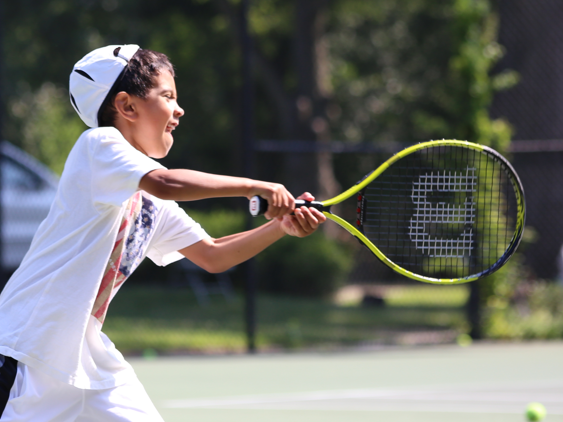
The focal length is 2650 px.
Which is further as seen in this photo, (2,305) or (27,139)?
(27,139)

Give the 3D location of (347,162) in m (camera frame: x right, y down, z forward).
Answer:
(1.06, -0.78, 42.48)

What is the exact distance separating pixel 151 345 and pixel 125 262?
1342 cm

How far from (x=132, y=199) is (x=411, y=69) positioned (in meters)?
47.8

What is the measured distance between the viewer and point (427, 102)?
164 ft

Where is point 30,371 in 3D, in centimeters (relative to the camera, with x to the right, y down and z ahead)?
(-59, 38, 618)

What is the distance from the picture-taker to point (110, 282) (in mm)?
6465

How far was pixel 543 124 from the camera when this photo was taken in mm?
23110

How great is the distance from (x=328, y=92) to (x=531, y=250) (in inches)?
785

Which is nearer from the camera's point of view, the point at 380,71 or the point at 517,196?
the point at 517,196

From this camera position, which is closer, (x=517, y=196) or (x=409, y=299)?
(x=517, y=196)

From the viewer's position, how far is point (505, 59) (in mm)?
23786

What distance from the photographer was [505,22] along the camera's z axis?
78.1 ft

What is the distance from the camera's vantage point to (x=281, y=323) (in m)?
23.6

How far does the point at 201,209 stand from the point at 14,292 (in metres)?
29.7

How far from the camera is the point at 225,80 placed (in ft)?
162

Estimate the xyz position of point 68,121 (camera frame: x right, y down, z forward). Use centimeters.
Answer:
(-325, -136, 4035)

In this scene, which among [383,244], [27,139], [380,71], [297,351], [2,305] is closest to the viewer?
[2,305]

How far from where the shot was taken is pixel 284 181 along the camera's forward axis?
36.7m

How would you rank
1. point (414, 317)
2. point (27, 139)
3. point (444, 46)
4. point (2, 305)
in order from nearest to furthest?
1. point (2, 305)
2. point (414, 317)
3. point (27, 139)
4. point (444, 46)

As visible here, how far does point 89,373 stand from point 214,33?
43298 mm

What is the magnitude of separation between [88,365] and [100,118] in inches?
26.1

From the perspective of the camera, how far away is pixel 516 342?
2120 centimetres
